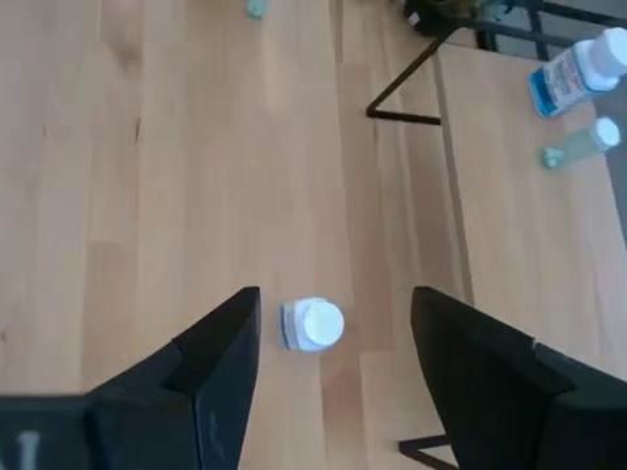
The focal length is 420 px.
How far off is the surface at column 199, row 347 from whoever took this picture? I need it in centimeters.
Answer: about 7.0 centimetres
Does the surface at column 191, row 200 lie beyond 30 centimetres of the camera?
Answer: yes
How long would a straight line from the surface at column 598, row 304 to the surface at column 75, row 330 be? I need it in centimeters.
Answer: about 49.5 centimetres
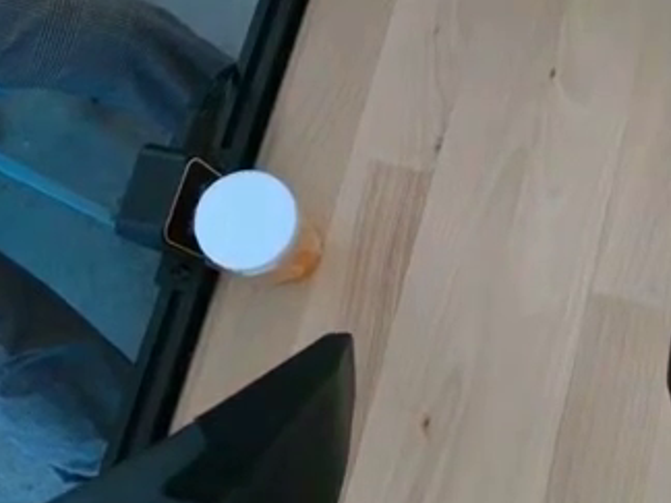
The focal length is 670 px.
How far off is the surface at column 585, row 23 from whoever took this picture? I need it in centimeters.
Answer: about 35.8 centimetres
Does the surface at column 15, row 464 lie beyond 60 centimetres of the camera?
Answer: yes
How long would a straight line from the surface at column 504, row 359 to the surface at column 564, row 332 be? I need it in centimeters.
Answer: about 3.4 centimetres
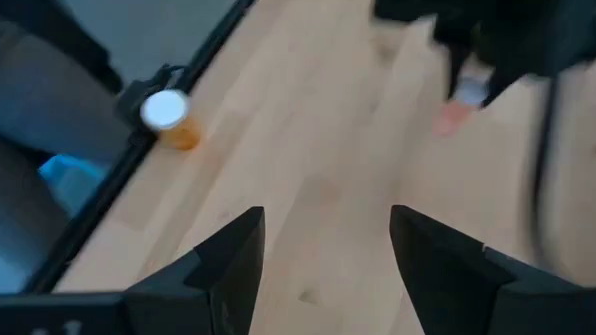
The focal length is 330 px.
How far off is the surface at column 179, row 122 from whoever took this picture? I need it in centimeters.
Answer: about 34.6 centimetres
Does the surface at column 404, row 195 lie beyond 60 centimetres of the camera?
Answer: no
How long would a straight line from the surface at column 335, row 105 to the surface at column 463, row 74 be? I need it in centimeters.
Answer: about 18.0 centimetres
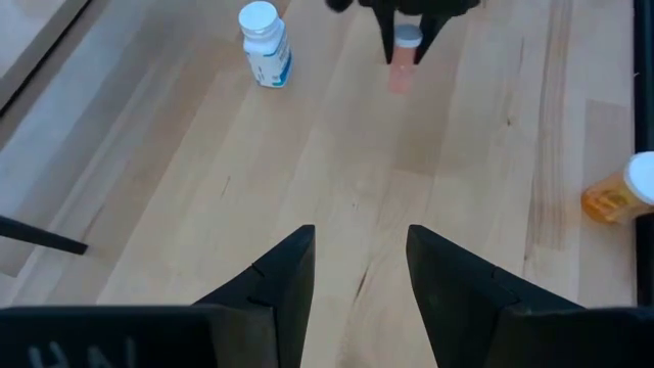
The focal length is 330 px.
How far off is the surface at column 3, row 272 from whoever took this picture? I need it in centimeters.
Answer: about 33.5 centimetres
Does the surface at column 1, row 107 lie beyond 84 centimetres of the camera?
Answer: no
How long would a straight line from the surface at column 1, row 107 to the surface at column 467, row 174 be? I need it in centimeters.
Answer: about 55.4 centimetres
